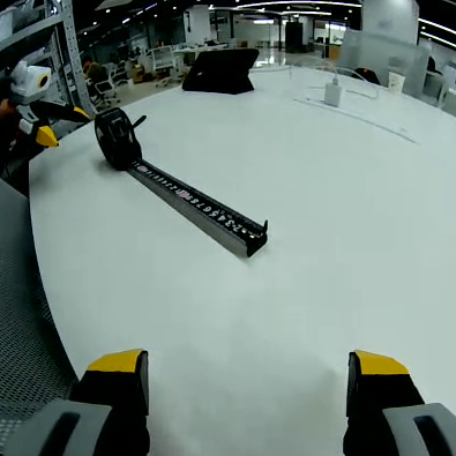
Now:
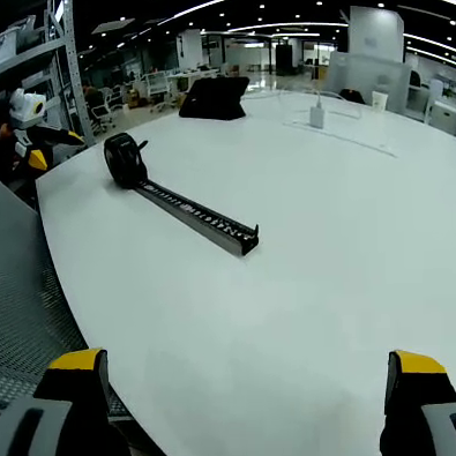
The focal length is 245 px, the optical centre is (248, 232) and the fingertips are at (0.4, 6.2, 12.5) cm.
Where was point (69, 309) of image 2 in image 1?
[51, 317]
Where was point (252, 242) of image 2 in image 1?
[259, 241]
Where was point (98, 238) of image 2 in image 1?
[85, 229]
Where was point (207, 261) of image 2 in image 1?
[207, 262]
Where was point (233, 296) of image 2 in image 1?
[235, 308]
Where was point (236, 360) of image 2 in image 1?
[234, 378]
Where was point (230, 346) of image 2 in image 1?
[228, 362]
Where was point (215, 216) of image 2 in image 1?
[216, 206]
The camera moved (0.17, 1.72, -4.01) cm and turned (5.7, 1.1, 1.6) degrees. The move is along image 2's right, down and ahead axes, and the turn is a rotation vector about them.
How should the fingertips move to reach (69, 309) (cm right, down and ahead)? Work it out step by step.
Same point in image 1: (51, 317)
Lens distortion: too large to triangulate
Estimated depth ~ 19.2 cm
Right of the camera ~ -18.2 cm
Down from the camera ~ 7.9 cm
Offset = (right, down, depth) - fingertips = (-18.2, 7.9, 19.2) - (0.4, 6.2, 12.5) = (-18.6, 1.7, 6.7) cm
If I closed now, would that point be between the fingertips? no
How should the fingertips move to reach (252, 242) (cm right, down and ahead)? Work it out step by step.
Same point in image 1: (259, 241)
Lens distortion: small
Without the rotation = (259, 241) rotated by (-5.7, -1.1, -1.6) degrees = (255, 265)
Parallax in y = 265 - 242 = 23 px
Pixels from centre = 265 - 232 = 33 px
Depth = (focal length * move down - pixels from centre * move ahead) / parallax = (245 * 1.72 - 33 * (-4.01)) / 23 = (421.4 - (-132.33)) / 23 = 553.73 / 23 = 24.1 cm
Right of the camera = (x - centre x) * depth / focal length = (252 - 248) * 24.1 / 245 = 0.4 cm
Down from the camera = (y - centre y) * depth / focal length = (242 - 232) * 24.1 / 245 = 1.0 cm
Offset = (right, down, depth) - fingertips = (0.4, 1.0, 24.1) - (0.4, 6.2, 12.5) = (0.0, -5.2, 11.6) cm
If I closed now, would that point be between the fingertips? no
